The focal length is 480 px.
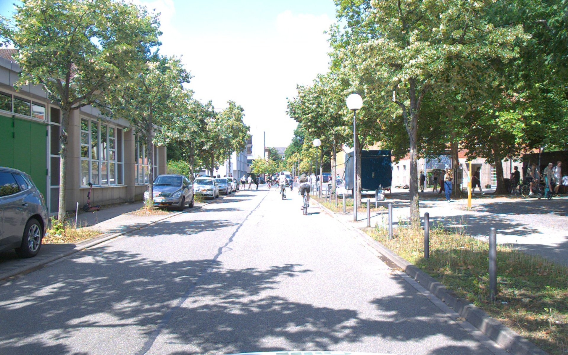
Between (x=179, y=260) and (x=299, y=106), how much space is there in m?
21.7

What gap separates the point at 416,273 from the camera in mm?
7485

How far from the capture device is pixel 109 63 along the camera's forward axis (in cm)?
1215

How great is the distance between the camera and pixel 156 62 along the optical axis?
780 inches

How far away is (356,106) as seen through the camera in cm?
1607

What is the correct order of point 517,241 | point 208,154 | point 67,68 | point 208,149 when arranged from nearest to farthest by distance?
point 517,241 < point 67,68 < point 208,149 < point 208,154

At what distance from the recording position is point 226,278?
7286mm

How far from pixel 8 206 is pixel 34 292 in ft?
7.43

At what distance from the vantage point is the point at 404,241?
388 inches

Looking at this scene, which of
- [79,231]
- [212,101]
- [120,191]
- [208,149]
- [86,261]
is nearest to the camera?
[86,261]

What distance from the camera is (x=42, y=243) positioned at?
944 cm

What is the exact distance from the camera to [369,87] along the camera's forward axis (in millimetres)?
12227

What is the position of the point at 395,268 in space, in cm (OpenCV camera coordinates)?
(181, 151, 806)

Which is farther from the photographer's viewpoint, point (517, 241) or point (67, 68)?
point (67, 68)

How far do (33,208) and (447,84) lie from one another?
906cm

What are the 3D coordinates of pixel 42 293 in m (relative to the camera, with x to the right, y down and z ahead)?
(-3.40, 1.57, 6.61)

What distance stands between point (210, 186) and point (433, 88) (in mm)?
23822

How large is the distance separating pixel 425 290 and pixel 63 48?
29.7ft

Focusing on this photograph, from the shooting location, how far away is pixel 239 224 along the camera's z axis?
1519cm

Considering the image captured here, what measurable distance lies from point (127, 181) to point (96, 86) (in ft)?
48.8

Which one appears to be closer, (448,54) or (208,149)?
(448,54)

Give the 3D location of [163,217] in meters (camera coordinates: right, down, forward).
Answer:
(-4.84, 1.59, 18.52)

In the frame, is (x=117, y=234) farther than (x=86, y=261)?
Yes
